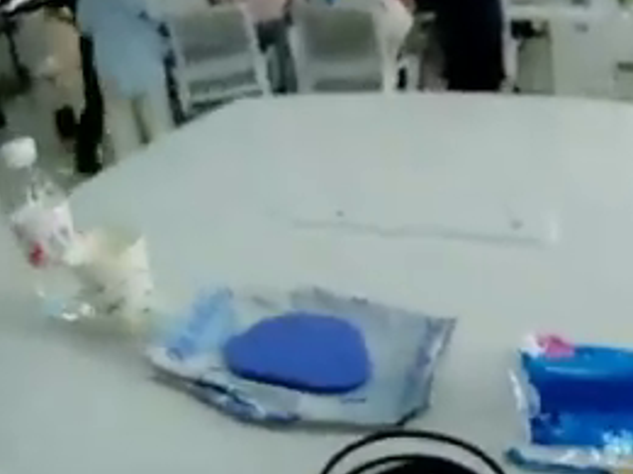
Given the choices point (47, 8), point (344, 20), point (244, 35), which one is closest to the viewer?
point (344, 20)

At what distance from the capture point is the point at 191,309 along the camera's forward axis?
0.407 m

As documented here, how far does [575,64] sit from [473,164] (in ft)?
8.392

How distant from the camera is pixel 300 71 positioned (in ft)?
8.559

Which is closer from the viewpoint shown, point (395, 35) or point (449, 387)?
point (449, 387)

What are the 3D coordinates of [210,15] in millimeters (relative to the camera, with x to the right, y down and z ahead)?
(-549, -1178, 2517)

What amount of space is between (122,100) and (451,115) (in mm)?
2407

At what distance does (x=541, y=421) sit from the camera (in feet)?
0.873

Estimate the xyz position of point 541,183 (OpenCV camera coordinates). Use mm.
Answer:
(273, -67, 584)

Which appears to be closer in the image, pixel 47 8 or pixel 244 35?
pixel 244 35

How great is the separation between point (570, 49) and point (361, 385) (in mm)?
2965

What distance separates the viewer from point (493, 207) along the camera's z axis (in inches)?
21.39

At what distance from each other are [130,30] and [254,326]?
8.461ft

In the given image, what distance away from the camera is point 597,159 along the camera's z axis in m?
0.635

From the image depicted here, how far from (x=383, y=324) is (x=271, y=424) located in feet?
0.376

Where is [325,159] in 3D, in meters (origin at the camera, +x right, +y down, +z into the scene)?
(0.013, -0.114, 0.748)

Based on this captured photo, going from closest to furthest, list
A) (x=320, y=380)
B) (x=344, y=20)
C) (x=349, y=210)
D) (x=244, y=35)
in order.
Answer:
1. (x=320, y=380)
2. (x=349, y=210)
3. (x=344, y=20)
4. (x=244, y=35)

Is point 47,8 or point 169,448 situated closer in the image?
point 169,448

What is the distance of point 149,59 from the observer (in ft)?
8.633

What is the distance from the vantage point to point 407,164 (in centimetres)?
69.2

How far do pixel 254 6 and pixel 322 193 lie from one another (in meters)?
2.493

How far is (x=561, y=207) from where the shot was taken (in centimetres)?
52.2

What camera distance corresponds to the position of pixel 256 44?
2590 millimetres
